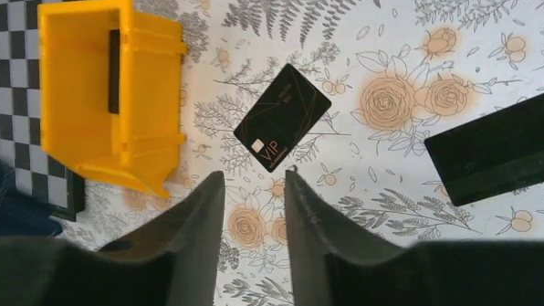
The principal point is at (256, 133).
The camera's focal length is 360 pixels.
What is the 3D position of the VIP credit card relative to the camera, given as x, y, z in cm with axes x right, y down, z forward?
[3.0, -2.5, 31.0]

